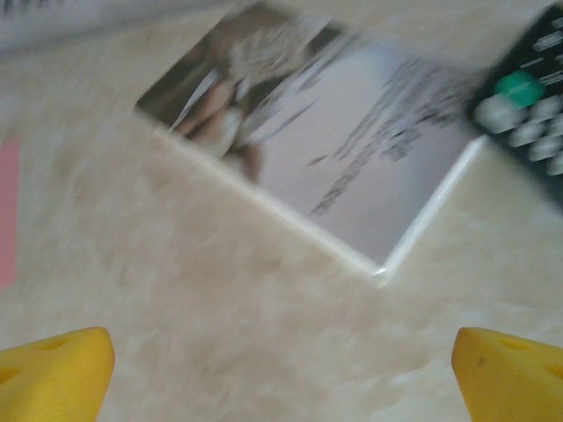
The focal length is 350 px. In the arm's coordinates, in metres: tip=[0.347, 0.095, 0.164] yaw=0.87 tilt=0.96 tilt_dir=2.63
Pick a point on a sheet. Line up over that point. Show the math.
Sheet: pixel (7, 210)
Spot straight below the gripper: (343, 373)
Error right in the picture ~ -0.342 m
Error up in the picture ~ 0.162 m
Picture right, in the arm's axes = (cos(yaw), sin(yaw)) = (cos(0.87), sin(0.87)) = (0.645, 0.764)
Picture up, in the arm's axes = (-sin(yaw), cos(yaw)) = (-0.764, 0.645)
Move = error right * picture right + error up * picture up = -0.342 * (0.645, 0.764) + 0.162 * (-0.764, 0.645) = (-0.344, -0.157) m
New position = tip + move = (0.347, 0.095) + (-0.344, -0.157) = (0.003, -0.062) m
Length of the move = sqrt((-0.344)**2 + (-0.157)**2) = 0.378 m
Lined up to begin with (within 0.02 m)? 0.378 >= 0.02, so no
